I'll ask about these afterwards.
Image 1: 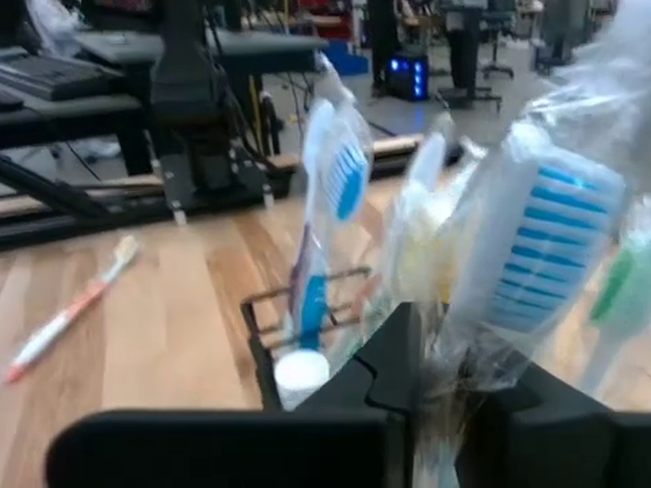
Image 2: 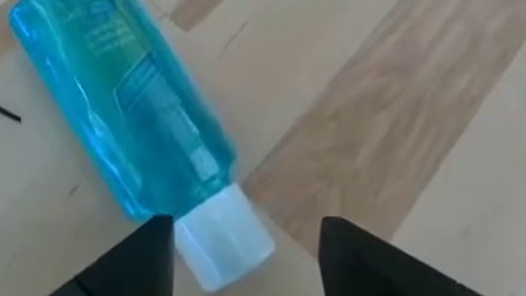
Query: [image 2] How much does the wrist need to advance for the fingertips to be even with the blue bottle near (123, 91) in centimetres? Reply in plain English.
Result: Moving straight along its axis, the tool tip reaches the level of the blue bottle near (123, 91) after 3.0 centimetres.
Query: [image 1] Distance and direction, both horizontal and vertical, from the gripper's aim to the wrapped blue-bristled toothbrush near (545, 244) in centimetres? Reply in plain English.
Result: To center the wrapped blue-bristled toothbrush near (545, 244) on the tool axis, the gripper moves 1.4 centimetres to the right and 3.3 centimetres up.
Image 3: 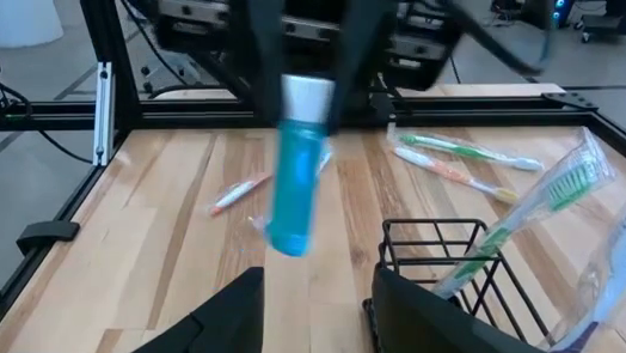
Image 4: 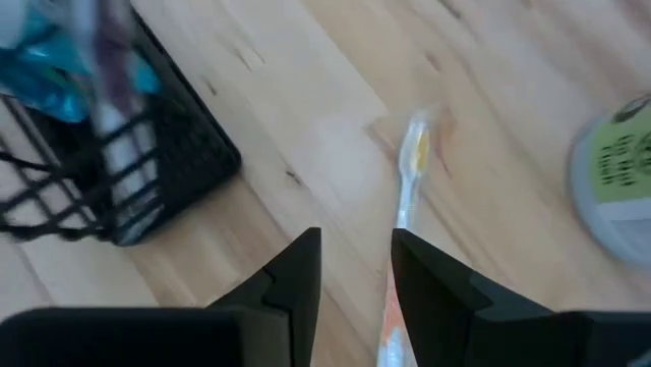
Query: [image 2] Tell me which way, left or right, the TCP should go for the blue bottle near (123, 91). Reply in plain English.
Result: Compared with the jaws, the blue bottle near (123, 91) is off to the left.
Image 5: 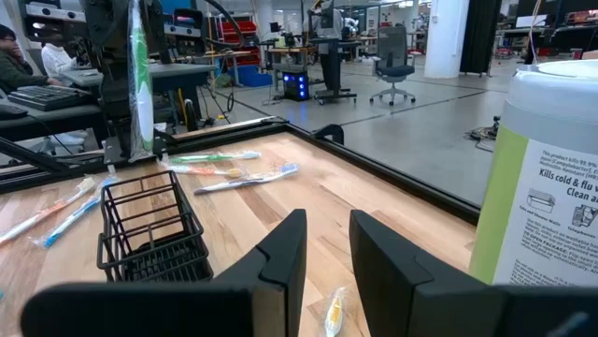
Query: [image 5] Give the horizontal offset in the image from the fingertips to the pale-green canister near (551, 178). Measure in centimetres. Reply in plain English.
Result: Measured sideways from the fingers, the position of the pale-green canister near (551, 178) is 11.5 centimetres to the right.
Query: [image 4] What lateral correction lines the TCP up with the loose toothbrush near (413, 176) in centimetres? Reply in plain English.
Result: Relative to the jaws, the side-to-side position of the loose toothbrush near (413, 176) is 4.3 centimetres to the right.
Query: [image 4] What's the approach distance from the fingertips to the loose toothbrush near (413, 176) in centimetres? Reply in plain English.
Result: Counting only the direction the gripper points, the loose toothbrush near (413, 176) is ahead of the jaw tips by 9.4 centimetres.
